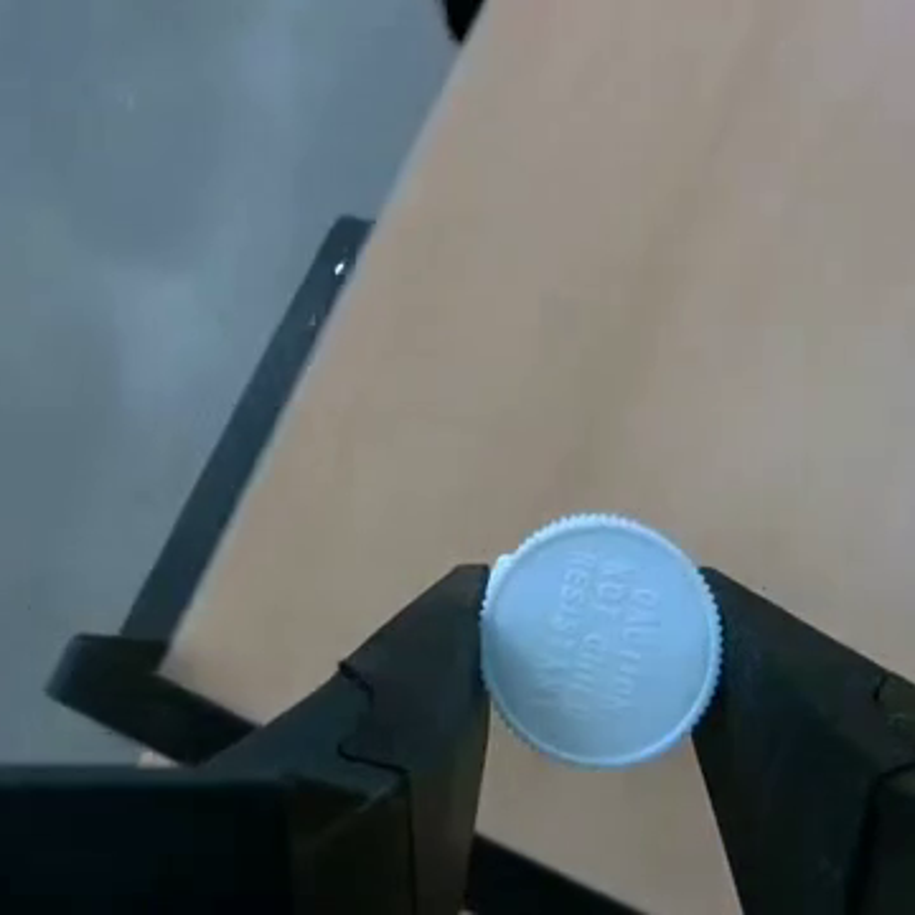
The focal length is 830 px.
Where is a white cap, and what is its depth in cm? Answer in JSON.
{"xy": [593, 634], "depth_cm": 8.4}
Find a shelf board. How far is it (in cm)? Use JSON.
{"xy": [852, 331], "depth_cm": 15.9}
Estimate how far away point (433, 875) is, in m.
0.07
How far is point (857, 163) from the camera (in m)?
0.16
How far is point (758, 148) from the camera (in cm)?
16.6
